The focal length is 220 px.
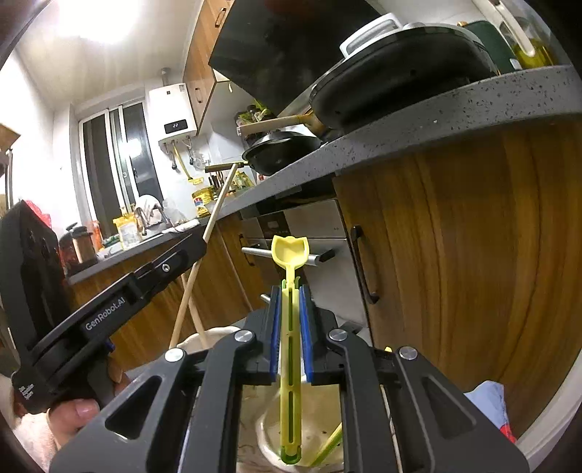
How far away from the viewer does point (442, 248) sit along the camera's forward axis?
0.788 feet

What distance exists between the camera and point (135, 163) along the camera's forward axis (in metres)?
1.597

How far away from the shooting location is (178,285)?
118.8cm

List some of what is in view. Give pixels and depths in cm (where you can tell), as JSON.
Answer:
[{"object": "blue cloth", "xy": [487, 400]}, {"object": "green utensil", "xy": [327, 447]}, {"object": "yellow plastic utensil", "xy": [290, 254], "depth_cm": 14.7}]

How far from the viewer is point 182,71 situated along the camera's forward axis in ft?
4.894

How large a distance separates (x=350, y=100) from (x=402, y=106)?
2.52 inches

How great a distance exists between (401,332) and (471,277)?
196 millimetres

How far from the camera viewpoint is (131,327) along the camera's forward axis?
1025 millimetres

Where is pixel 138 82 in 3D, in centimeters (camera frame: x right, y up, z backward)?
(-145.4, 152.0, -138.7)

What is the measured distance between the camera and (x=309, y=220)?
0.483 meters

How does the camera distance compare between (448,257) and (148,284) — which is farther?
(448,257)

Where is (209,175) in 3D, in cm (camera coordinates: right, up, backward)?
(-62.6, 50.1, -165.4)

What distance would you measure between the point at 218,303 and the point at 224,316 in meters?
0.096

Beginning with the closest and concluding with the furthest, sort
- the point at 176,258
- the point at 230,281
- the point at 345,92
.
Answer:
the point at 176,258 < the point at 345,92 < the point at 230,281

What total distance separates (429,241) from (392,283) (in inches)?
4.39

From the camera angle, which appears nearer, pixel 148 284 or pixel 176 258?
pixel 148 284

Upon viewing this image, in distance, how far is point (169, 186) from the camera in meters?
1.641

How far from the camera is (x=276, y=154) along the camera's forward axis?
3.062 feet
